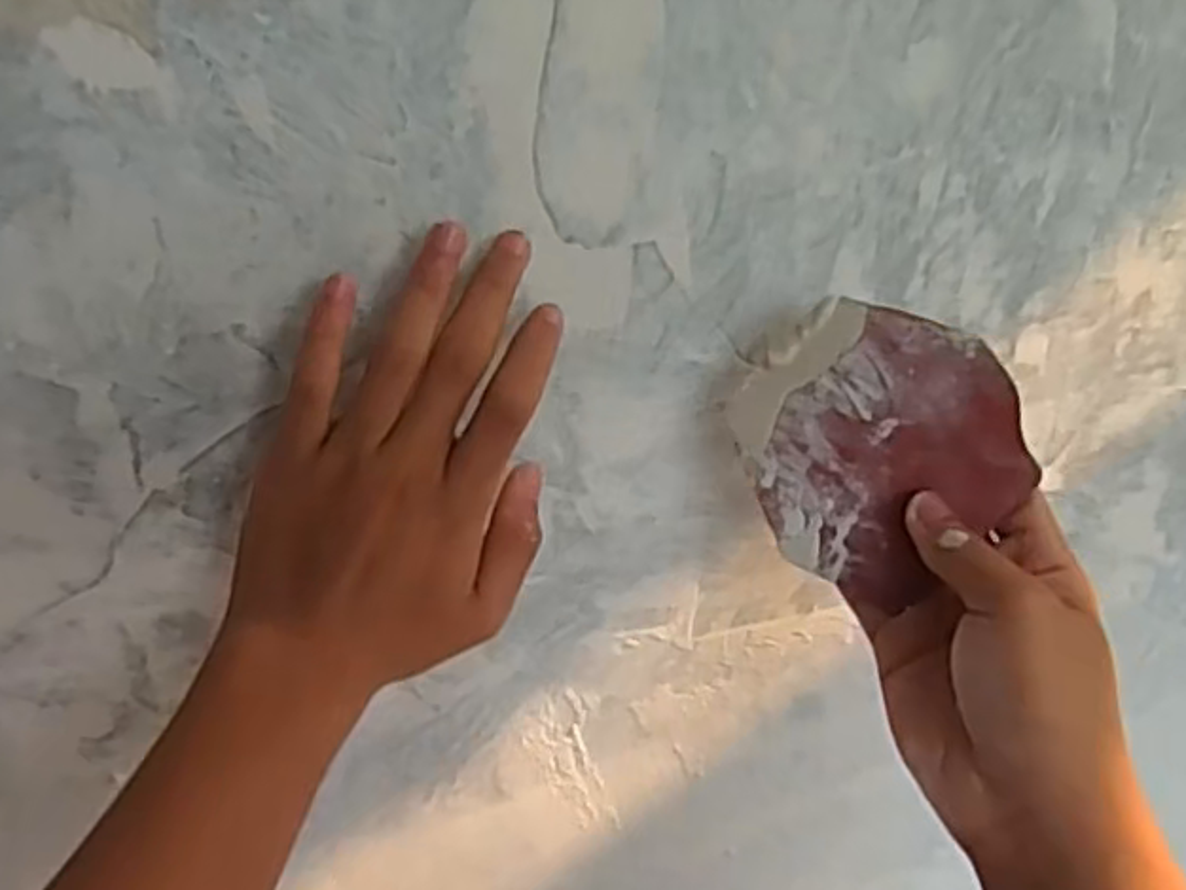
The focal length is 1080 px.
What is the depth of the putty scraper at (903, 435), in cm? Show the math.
Edges: (779, 551), (993, 352)
True span ≈ 10.5 cm
Apparent span = √((993 - 779)² + (551 - 352)²) = 292 px
Distance from the camera = focal length × true span / apparent span = 1080 × 10.5 / 292 = 38.8 cm
